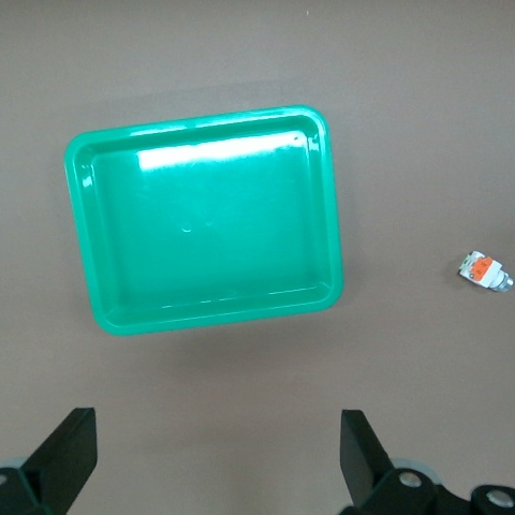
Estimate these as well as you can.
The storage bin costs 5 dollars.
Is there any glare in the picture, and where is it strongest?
Yes, along the tray's upper inside edge.
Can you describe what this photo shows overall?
An empty green rectangular tray sits on a plain greyish-brown surface. A small white and orange object lies to its right. Two black gripper fingers reach in from the bottom corners.
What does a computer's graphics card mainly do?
It mainly creates the images that are shown on the screen.
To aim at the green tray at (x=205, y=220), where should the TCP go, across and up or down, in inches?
left by 1.7, then up by 3.3
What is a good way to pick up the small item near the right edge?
Close the fingers gently around its sides, since it is small and could slip or be squeezed too hard.
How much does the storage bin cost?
The storage bin costs 5 dollars.
